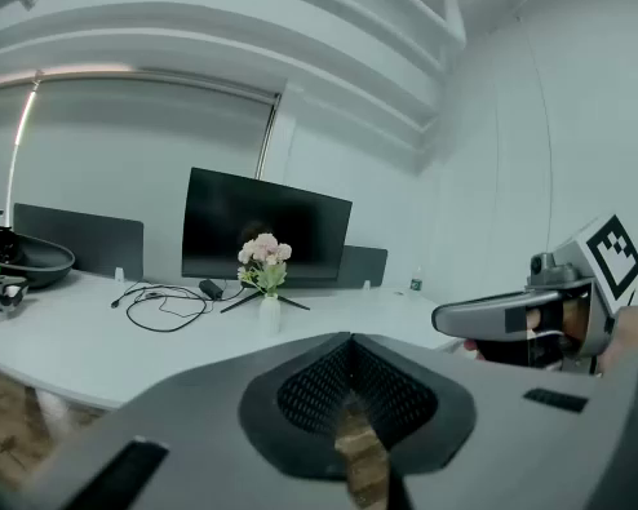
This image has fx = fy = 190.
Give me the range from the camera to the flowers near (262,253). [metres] roughly 0.53 metres
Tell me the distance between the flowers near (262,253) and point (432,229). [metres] roughly 1.08 metres
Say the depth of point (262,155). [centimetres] roughly 93 centimetres
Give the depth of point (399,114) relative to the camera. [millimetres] roughly 1026 millimetres
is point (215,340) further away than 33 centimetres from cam yes
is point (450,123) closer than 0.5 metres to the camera no
